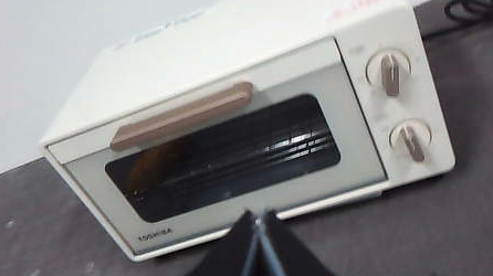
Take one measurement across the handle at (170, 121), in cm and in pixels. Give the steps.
Real size ≈ 13.7 cm
Edge pixels: (111, 143), (252, 91)
Size in pixels = √((252 − 111)² + (143 − 91)²) = 150 px
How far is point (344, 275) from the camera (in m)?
0.460
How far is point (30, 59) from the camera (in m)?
0.878
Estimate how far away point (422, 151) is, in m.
0.450
